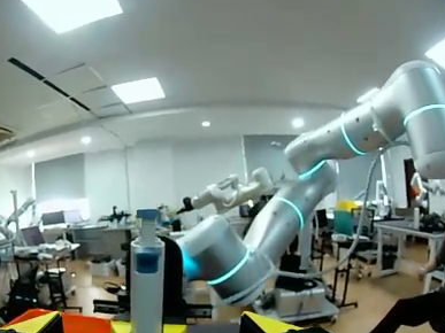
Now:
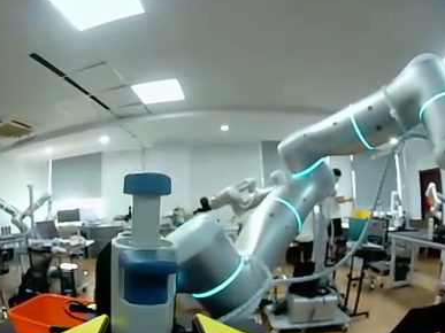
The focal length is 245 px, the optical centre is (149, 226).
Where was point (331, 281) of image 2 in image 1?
[318, 274]
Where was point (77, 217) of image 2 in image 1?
[62, 219]
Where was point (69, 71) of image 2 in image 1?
[48, 74]
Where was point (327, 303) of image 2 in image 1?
[314, 296]
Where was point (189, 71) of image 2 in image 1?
[170, 70]
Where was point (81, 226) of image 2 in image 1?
[66, 228]
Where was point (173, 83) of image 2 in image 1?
[153, 81]
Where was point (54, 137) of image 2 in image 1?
[36, 140]
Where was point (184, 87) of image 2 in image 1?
[165, 86]
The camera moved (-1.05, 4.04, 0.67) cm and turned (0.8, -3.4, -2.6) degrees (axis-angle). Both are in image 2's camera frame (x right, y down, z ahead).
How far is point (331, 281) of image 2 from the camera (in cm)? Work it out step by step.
Same point in image 1: (318, 274)
Lens distortion: too large to triangulate
Estimated depth ~ 183.1 cm
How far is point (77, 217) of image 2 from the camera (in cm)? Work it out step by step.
Same point in image 1: (62, 219)
Lens distortion: small
Without the rotation = (62, 219) rotated by (-0.8, 3.4, 2.6) degrees = (78, 219)
Disparity in y = 219 - 217 = 2 px, too small to triangulate
Estimated depth ~ 573.8 cm
